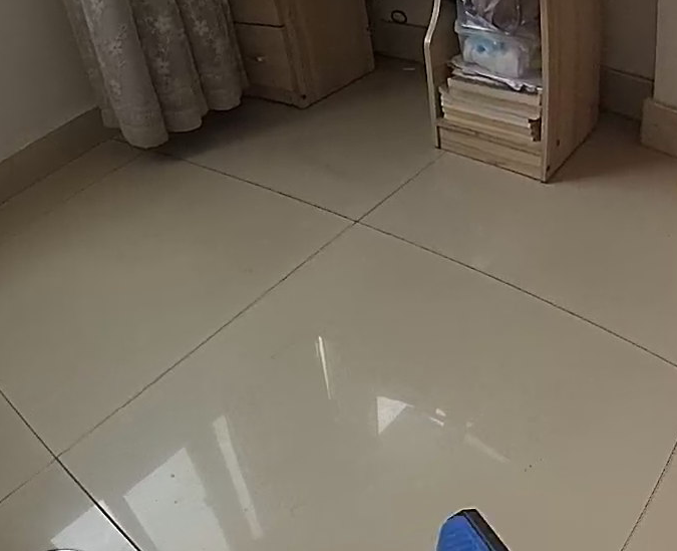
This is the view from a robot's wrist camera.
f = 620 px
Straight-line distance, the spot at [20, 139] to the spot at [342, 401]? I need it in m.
Around 0.987 meters.

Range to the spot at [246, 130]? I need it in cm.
Around 132.5 centimeters.

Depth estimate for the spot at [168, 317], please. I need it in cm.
Around 87.3 centimeters.

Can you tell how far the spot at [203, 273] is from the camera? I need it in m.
Around 0.946 meters.

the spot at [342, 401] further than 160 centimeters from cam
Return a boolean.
False

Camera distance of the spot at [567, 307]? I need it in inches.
Around 32.0 inches.

